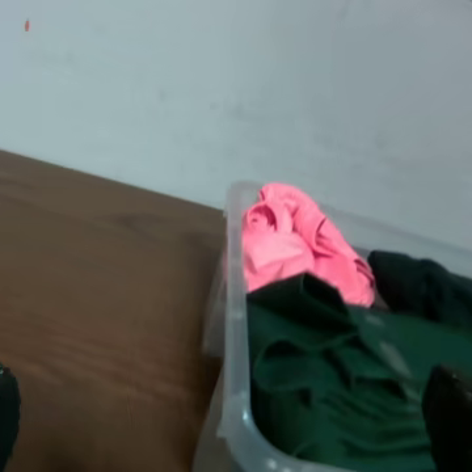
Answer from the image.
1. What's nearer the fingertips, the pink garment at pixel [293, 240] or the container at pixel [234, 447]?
container
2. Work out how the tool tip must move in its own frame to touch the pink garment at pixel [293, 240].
right 6.5 cm; down 8.1 cm; forward 23.7 cm
